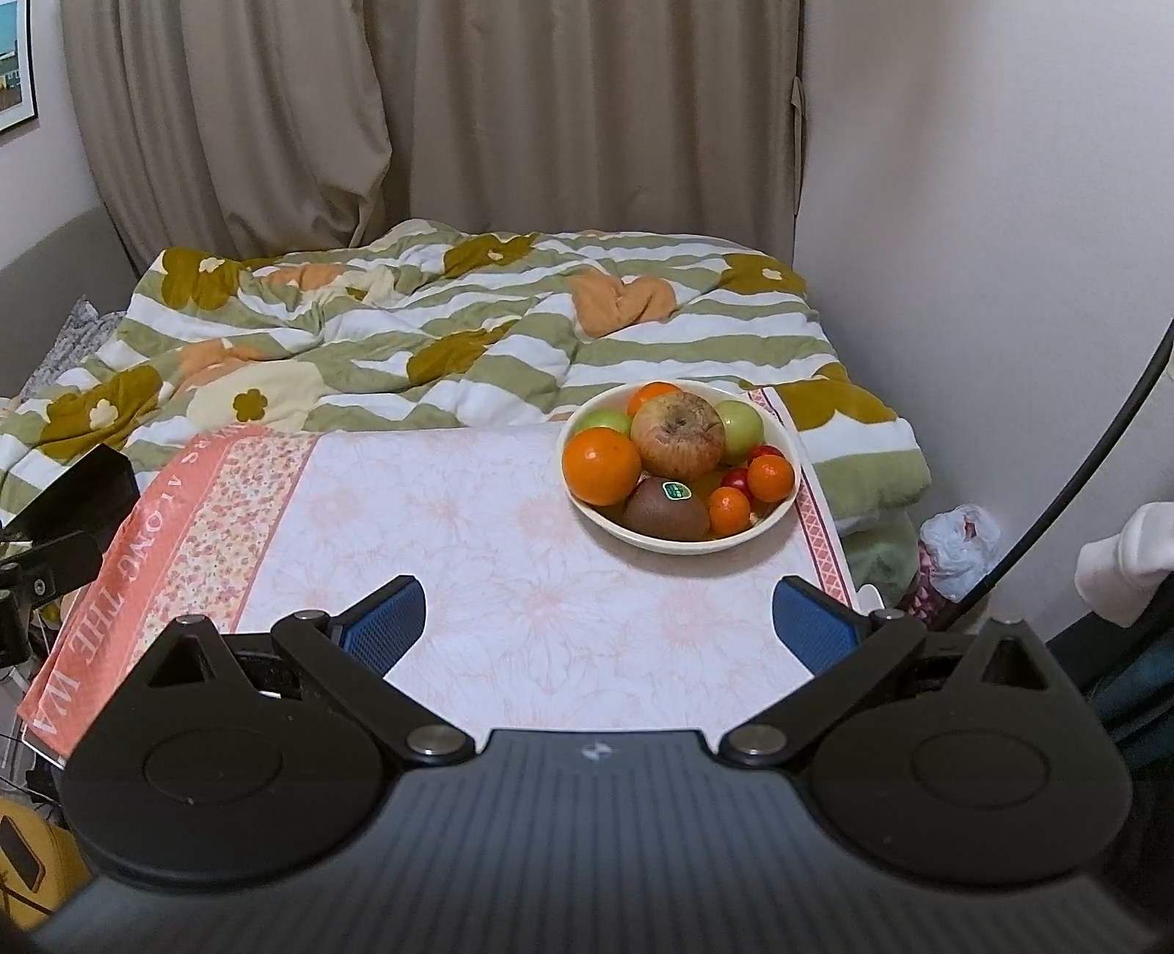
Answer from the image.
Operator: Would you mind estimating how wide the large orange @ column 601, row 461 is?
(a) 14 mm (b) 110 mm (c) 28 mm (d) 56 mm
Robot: d
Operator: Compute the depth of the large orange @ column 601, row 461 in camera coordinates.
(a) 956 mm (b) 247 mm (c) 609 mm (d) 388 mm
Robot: d
